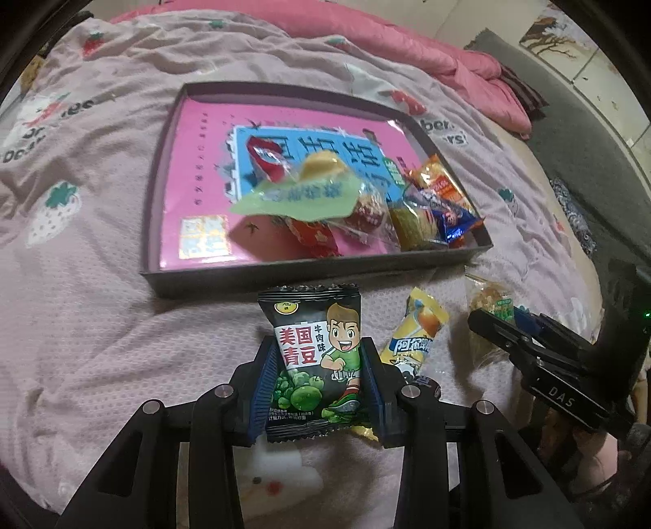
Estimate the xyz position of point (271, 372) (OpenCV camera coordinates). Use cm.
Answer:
(-2.0, 3.8, 9.5)

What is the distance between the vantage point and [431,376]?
0.17 m

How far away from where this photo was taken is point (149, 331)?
117 mm

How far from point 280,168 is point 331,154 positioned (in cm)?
3.8

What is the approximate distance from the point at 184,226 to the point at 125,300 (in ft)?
0.21

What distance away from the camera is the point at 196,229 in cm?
15.3

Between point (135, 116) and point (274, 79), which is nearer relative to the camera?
point (135, 116)

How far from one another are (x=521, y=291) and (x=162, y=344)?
356mm

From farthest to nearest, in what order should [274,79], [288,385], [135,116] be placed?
[274,79]
[135,116]
[288,385]

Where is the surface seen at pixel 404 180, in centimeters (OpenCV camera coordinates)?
(9.3, -11.0, 25.3)

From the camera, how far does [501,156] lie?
39.9 centimetres

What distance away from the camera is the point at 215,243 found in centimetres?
15.4

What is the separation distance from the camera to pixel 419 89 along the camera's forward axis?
1.296 feet

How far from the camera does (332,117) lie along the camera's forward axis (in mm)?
263

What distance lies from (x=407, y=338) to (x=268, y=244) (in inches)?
4.50

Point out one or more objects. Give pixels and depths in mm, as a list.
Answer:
- pink book (195, 179): 168 mm

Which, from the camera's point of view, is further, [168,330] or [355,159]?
[355,159]

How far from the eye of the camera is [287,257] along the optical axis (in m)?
0.17
